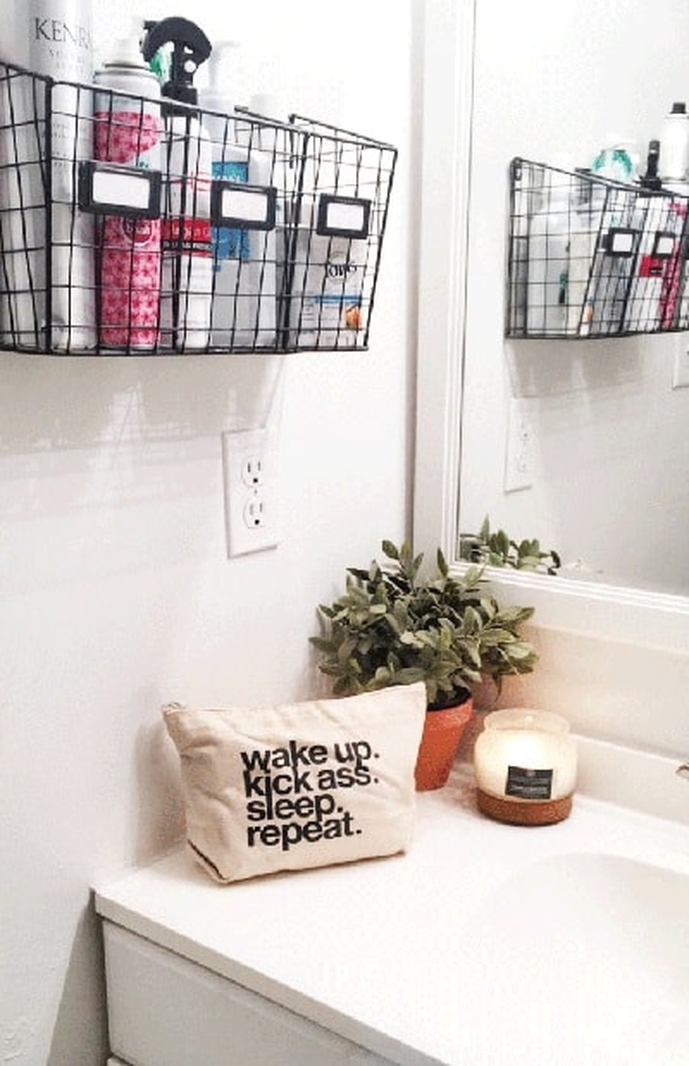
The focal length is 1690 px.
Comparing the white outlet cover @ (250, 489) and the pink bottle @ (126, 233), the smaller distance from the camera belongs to the pink bottle.
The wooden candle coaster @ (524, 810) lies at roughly 1.55 meters from the camera.
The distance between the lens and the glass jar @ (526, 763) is 1.57 meters.
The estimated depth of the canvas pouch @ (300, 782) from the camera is 1.45 meters.
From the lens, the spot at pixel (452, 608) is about 1.63 meters away.
